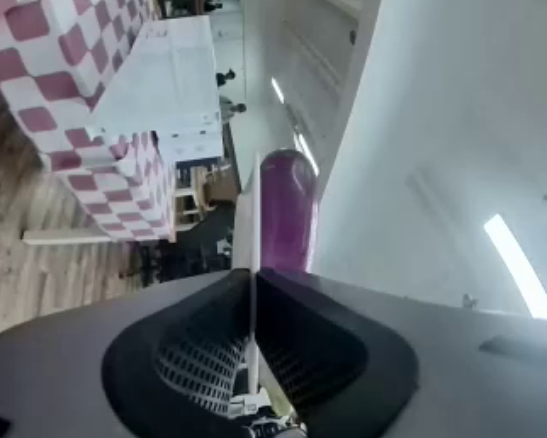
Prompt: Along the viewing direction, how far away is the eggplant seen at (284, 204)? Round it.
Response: 0.15m.

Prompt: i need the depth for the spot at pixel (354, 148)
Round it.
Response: 2.60m.

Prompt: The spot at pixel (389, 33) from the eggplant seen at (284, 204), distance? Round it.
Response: 2.06m.

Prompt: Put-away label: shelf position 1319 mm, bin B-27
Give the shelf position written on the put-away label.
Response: 1319 mm

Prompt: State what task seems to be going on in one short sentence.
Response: The gripper seems to be handling a shiny purple object.

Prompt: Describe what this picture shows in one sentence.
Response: A sideways view from a gripper with black fingers shows a shiny purple, rounded object at the fingertips, in a bright room with a checkered cloth, a wood-look floor and lit ceiling lights.

